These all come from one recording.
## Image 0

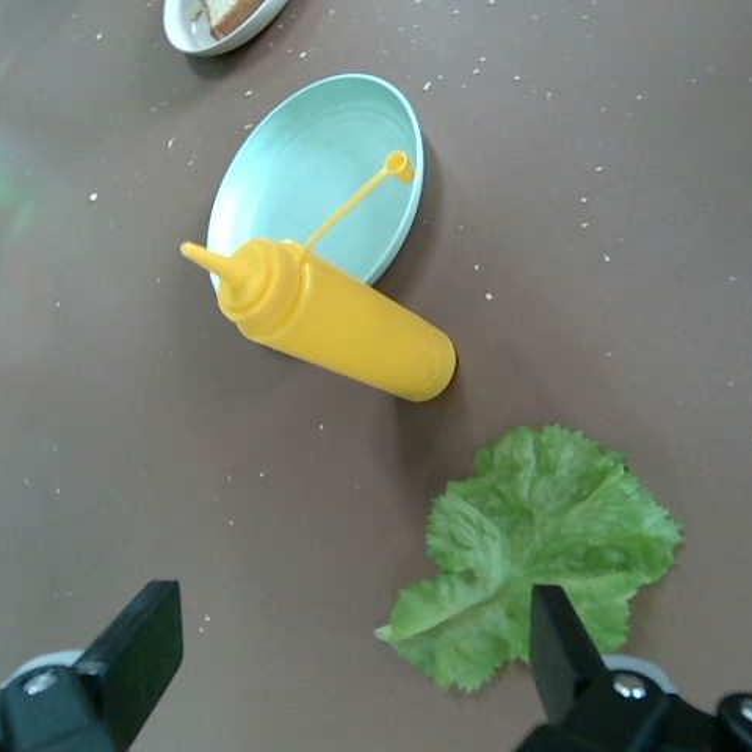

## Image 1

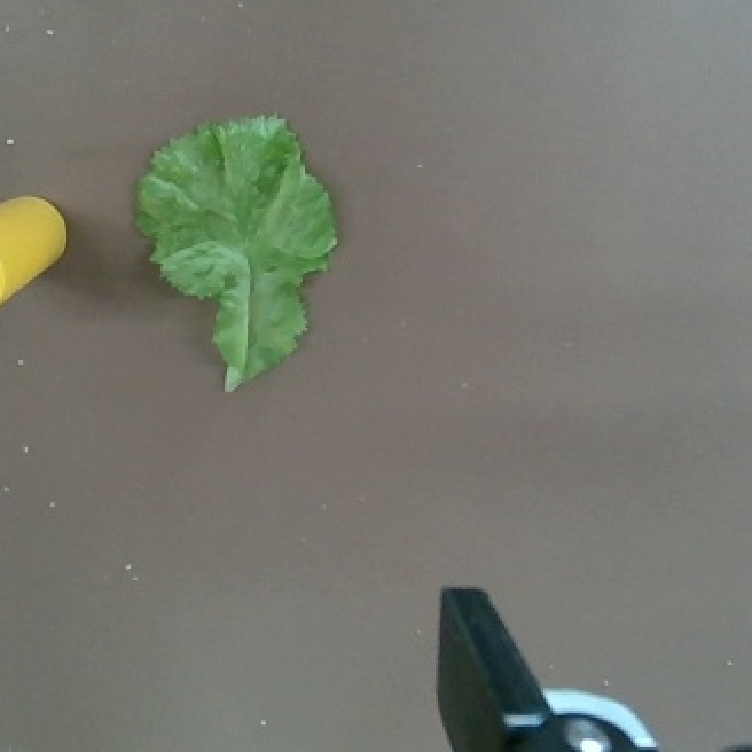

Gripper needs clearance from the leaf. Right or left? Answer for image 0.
Left
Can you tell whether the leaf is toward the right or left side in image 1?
Left
